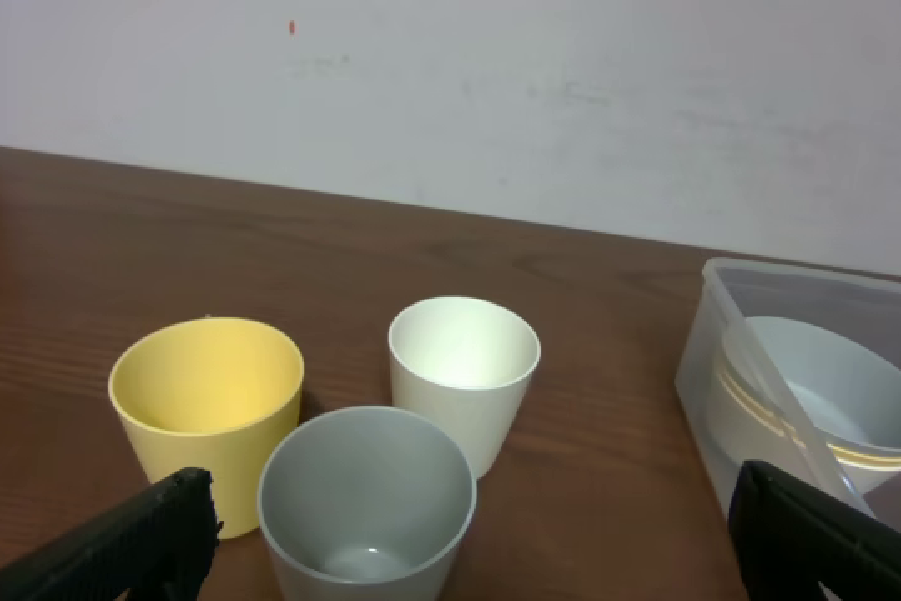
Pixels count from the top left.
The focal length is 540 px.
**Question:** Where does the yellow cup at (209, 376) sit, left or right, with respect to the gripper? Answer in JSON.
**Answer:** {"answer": "left"}

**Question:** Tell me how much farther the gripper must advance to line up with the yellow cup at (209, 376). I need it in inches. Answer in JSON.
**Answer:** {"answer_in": 6.1}

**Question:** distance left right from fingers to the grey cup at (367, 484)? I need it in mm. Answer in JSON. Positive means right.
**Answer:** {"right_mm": -42}

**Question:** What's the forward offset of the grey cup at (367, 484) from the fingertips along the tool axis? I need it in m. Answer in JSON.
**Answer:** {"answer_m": 0.109}

